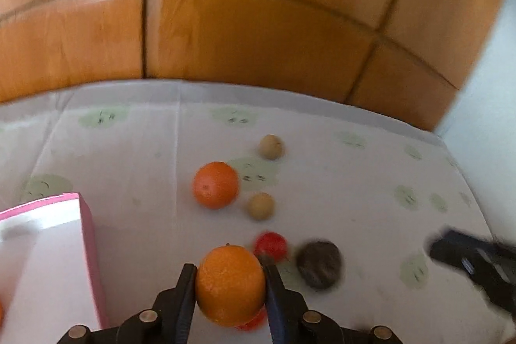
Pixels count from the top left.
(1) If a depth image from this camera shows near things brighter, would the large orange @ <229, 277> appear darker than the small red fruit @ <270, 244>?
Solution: No
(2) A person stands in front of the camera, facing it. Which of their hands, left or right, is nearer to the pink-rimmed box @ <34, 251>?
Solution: Right
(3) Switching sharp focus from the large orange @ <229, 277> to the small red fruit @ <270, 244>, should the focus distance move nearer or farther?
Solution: Farther
